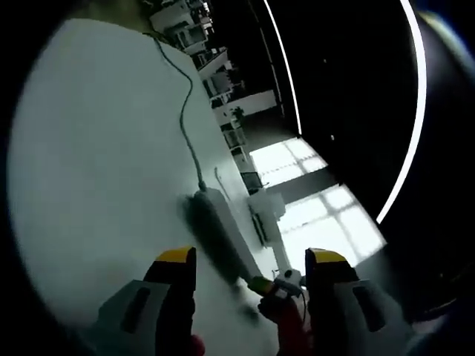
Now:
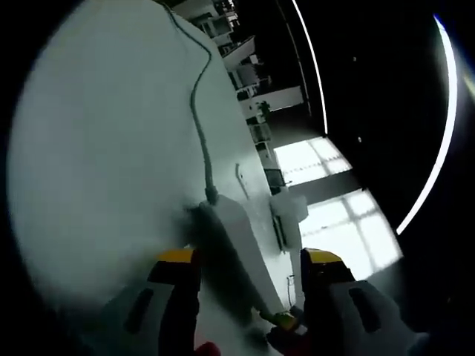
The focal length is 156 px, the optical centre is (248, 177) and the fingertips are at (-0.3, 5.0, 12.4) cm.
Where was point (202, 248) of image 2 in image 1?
[197, 235]
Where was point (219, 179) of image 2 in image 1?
[204, 177]
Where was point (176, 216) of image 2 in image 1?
[171, 208]
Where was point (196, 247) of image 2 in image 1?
[191, 234]
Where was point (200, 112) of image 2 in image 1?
[188, 131]
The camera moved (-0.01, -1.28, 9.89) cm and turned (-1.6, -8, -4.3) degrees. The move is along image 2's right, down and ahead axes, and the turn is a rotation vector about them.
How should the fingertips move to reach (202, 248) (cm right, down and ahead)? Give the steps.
Match in image 1: (197, 235)
Lens distortion: too large to triangulate
Depth by eye ≈ 15.8 cm
Right of the camera ≈ -5.2 cm
Down from the camera ≈ 8.0 cm
Offset = (right, down, depth) − fingertips = (-5.2, 8.0, 15.8) − (-0.3, 5.0, 12.4) = (-4.9, 3.0, 3.4) cm
Would closing now pinch that exact spot? no
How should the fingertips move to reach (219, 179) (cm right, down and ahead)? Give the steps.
Match in image 1: (204, 177)
Lens distortion: small
Corrected for the turn = (204, 177) rotated by (1.6, 8, 4.3) degrees = (227, 170)
Parallax in y = 170 − 179 = -9 px, too small to triangulate
Depth by eye ≈ 26.7 cm
Right of the camera = (x − centre x) × depth ÷ focal length = (219 − 248) × 26.7 ÷ 156 = -5.0 cm
Down from the camera = (y − centre y) × depth ÷ focal length = (179 − 177) × 26.7 ÷ 156 = 0.3 cm
Offset = (right, down, depth) − fingertips = (-5.0, 0.3, 26.7) − (-0.3, 5.0, 12.4) = (-4.7, -4.7, 14.3) cm
Would closing now pinch that exact spot? no
